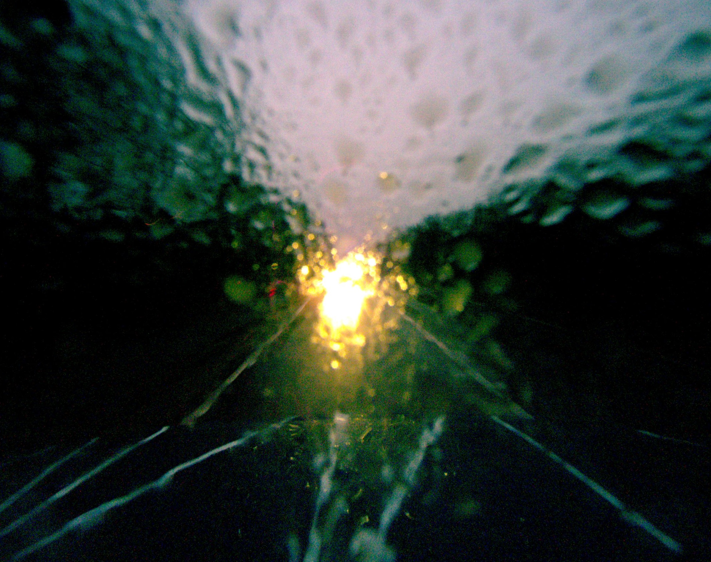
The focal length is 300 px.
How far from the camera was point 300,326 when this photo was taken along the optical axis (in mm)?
8077

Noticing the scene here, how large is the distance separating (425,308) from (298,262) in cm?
5558

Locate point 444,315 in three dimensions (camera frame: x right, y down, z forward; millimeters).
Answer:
(2771, 1079, 9531)

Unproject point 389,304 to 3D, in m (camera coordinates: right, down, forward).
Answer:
(1.35, 0.95, 12.00)

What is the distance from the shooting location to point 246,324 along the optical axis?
28.7 feet

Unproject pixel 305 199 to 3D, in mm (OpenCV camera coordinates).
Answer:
(-11074, -17794, 63995)

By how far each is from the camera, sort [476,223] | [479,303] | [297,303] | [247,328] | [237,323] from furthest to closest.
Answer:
[476,223], [297,303], [479,303], [237,323], [247,328]

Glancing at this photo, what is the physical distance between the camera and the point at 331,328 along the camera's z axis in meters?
7.71

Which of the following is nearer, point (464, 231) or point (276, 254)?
point (464, 231)

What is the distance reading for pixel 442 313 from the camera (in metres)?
9.69

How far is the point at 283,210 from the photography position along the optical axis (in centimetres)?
4679

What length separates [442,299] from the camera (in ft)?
45.3

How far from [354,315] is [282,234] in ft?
132

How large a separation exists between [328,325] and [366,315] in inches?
67.6

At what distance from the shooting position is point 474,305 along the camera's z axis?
11911 mm

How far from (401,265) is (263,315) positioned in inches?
2118

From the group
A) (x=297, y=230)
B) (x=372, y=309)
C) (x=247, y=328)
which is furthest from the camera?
(x=297, y=230)

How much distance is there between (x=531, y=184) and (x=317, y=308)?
883 inches

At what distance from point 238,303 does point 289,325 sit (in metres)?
7.36

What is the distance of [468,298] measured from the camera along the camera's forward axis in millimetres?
14414

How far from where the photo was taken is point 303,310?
1122 centimetres

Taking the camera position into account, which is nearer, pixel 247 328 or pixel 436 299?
pixel 247 328

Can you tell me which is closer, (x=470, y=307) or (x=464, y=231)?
(x=470, y=307)
